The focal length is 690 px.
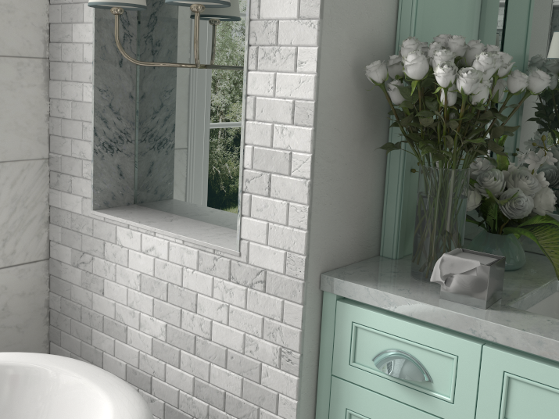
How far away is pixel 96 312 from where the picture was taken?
2.45m

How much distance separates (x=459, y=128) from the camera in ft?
5.58

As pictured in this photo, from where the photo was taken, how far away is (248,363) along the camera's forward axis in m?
1.99

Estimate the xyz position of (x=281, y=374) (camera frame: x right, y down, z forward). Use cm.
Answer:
(0, 45, 191)

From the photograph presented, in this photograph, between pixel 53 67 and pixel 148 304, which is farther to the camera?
pixel 53 67

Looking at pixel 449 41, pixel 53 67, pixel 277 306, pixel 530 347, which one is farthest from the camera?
pixel 53 67

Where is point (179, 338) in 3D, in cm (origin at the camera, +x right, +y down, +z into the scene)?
(-31, 40, 217)

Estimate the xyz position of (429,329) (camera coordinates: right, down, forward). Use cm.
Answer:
(36, 29, 169)

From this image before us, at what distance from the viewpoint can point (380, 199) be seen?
205 centimetres

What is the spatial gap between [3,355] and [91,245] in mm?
471

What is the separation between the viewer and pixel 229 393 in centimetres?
206

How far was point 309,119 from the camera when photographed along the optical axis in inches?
68.7

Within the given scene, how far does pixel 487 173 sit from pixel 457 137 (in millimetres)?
268

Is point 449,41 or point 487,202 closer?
point 449,41

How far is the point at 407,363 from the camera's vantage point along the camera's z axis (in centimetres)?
173

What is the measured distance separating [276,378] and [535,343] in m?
0.71

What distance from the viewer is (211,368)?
209 cm

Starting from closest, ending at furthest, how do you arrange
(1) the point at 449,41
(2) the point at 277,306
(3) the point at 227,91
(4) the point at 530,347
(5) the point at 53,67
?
(4) the point at 530,347, (1) the point at 449,41, (2) the point at 277,306, (3) the point at 227,91, (5) the point at 53,67

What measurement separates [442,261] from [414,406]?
0.37m

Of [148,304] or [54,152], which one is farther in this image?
[54,152]

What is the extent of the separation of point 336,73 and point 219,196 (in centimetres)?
65

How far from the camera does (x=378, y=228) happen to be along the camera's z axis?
2.07 meters

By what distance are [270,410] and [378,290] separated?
19.3 inches
